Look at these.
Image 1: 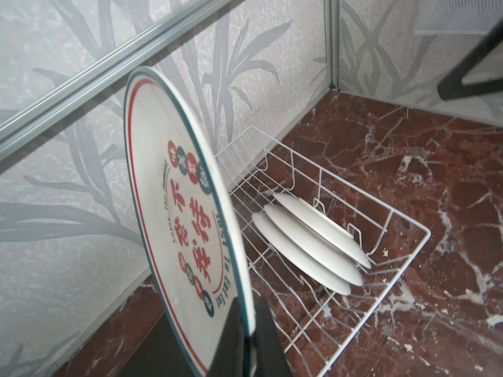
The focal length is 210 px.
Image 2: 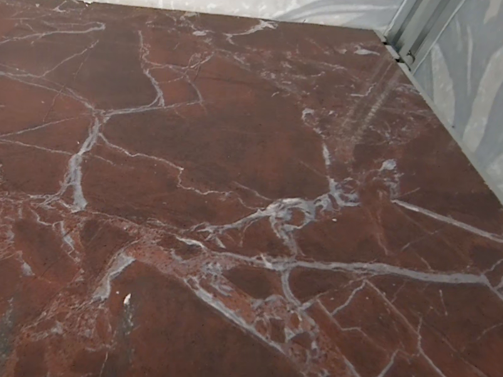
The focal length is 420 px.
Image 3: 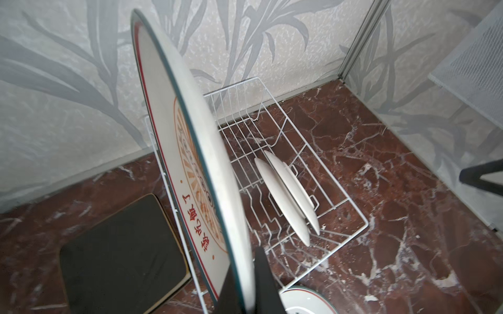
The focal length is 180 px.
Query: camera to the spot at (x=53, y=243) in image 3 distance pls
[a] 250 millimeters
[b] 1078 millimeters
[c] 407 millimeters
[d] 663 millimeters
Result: c
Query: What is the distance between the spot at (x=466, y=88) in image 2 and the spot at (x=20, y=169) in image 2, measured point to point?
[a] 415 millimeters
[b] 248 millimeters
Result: a
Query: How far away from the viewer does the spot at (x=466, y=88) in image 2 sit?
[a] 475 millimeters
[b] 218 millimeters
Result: a
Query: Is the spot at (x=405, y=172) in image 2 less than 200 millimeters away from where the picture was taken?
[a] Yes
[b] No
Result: b
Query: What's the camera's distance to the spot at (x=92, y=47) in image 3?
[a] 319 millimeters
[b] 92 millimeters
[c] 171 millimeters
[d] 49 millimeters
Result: a
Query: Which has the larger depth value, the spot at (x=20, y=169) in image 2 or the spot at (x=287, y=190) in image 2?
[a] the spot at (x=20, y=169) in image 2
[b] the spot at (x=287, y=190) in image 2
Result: b
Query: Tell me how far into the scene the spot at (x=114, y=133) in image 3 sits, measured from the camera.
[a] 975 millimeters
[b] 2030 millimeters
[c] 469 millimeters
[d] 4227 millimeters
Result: c
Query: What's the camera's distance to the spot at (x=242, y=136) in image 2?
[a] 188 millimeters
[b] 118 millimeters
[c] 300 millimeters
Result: c
